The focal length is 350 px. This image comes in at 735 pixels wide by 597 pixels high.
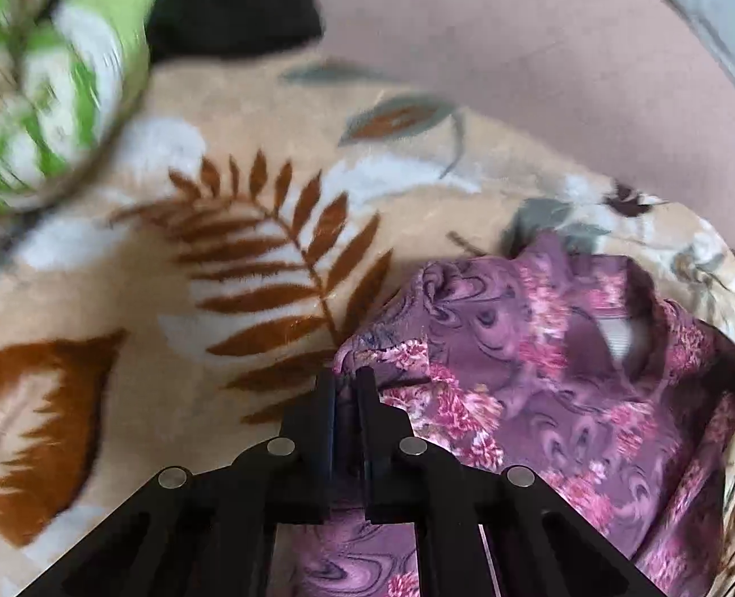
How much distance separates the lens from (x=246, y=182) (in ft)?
0.571

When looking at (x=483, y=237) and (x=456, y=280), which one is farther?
(x=483, y=237)

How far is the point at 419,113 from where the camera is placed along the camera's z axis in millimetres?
195

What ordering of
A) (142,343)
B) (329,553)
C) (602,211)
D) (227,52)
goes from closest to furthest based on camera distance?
(329,553)
(142,343)
(227,52)
(602,211)

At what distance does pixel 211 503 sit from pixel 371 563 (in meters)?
0.072

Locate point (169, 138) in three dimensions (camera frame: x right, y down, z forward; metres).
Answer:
(-0.118, -0.098, 0.170)

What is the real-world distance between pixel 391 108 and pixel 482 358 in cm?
15.3

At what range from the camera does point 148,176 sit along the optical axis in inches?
6.40

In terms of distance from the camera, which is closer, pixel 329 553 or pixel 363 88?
pixel 329 553

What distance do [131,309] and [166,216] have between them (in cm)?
5.2

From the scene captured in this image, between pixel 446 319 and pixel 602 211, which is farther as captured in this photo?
pixel 602 211

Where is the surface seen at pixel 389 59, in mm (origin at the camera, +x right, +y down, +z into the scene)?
(16, -145, 177)

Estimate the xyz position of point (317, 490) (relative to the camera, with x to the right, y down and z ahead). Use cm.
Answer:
(-1.1, 4.3, 6.9)

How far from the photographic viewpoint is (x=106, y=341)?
0.126 metres

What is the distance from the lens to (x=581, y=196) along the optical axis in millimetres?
223

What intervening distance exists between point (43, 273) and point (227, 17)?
0.176m

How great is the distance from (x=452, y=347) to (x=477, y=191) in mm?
113

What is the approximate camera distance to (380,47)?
0.171 metres

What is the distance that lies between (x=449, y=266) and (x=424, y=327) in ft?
0.113

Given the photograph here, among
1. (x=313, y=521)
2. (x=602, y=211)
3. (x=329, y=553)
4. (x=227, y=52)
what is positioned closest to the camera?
(x=313, y=521)

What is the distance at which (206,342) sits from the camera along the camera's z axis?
0.457 ft

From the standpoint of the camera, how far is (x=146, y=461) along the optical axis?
0.376 ft

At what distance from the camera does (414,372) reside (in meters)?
0.130
